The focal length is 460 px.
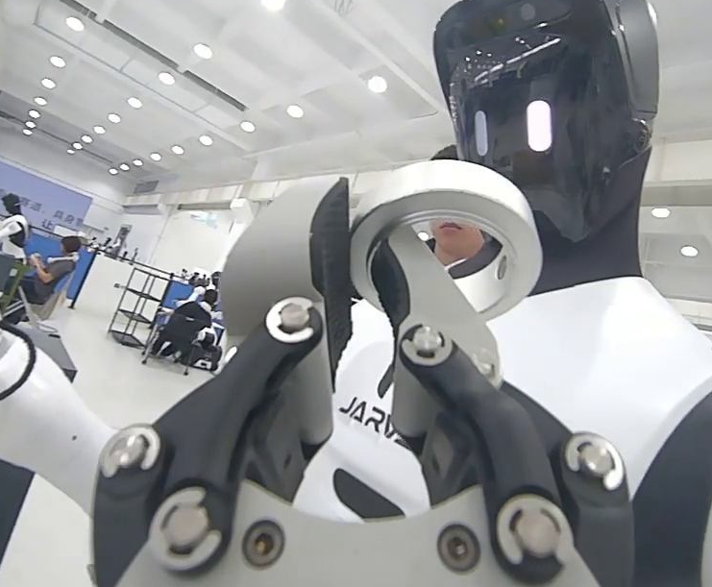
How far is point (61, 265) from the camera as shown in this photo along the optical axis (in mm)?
4680

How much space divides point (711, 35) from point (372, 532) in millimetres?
4958

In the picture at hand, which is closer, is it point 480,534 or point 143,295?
point 480,534

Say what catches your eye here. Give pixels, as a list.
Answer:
- ring (468, 200)

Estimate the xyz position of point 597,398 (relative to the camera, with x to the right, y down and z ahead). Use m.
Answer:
(0.132, 0.057, 0.259)

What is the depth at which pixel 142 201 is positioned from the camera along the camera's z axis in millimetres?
7331

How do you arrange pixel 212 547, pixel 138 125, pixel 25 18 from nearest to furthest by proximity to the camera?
pixel 212 547 < pixel 25 18 < pixel 138 125

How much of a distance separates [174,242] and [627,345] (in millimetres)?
7478

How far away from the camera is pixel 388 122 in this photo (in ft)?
19.748

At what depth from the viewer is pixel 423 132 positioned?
19.727ft

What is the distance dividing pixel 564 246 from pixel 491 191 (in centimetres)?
28.0

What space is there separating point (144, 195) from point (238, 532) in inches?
329.65

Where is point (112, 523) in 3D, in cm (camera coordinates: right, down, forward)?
(-3.4, 3.2, 6.8)

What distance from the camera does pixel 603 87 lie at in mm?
309

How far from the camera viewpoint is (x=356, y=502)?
30.3cm

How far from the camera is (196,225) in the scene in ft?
23.834

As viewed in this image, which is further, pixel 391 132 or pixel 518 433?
pixel 391 132

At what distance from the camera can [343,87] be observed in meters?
5.503
